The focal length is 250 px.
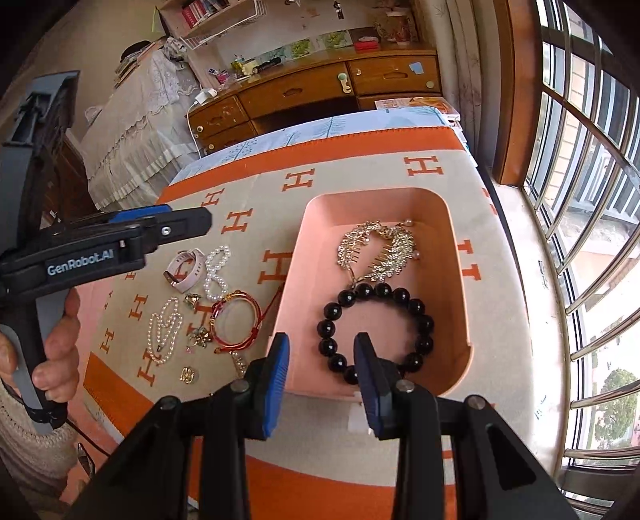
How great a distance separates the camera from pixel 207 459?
0.139 ft

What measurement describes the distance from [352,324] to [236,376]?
11.9 centimetres

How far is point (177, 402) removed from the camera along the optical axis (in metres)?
0.06

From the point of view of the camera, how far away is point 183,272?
12.34 inches

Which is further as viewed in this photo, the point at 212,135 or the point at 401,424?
the point at 212,135

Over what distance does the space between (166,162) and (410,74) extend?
129.3 centimetres

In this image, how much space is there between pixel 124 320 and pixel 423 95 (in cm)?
111.4

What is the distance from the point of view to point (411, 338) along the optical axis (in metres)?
0.18

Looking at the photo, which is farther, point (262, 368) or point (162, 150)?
point (162, 150)

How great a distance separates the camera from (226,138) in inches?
40.63

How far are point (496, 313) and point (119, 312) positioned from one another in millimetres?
537

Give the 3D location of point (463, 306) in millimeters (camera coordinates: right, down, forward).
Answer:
(89, 19, 134)

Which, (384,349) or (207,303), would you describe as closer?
(384,349)

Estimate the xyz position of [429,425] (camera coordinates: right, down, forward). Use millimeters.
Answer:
(32, 44, 57)

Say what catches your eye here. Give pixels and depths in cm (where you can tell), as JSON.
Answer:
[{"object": "pink tray", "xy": [452, 256], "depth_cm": 16.2}, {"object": "gold rhinestone hair comb", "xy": [376, 252], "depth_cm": 22.5}, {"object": "black bead bracelet", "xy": [374, 332]}]

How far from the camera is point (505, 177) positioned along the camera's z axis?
0.62 meters

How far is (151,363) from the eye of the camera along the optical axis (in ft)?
0.81

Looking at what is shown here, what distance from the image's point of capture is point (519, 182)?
60.3cm
